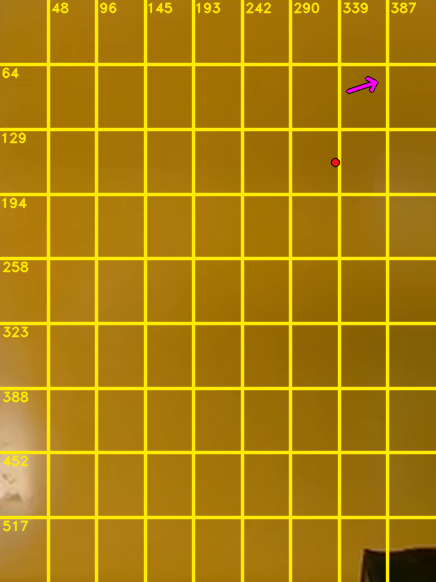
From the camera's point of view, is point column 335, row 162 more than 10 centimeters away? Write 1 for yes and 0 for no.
1
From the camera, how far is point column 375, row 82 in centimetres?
It's roughly 24 centimeters from the lens.
